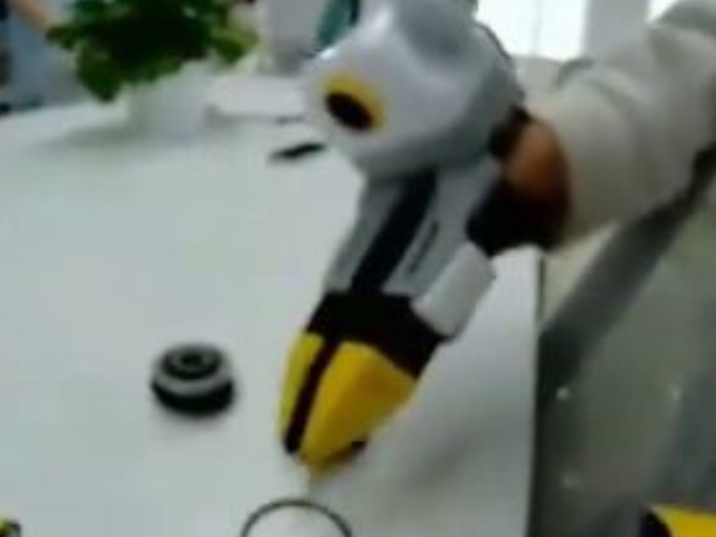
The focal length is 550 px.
| depth order the point at (218, 383) vs the point at (505, 14) - farther | The point at (505, 14) |
| the point at (559, 14) distance from lens | 4.55 metres |
| the point at (151, 385) camera range | 0.25 metres |
| the point at (324, 481) depth estimate | 0.23 metres |
| real distance the point at (505, 14) to the point at (559, 14) | 0.53 metres |
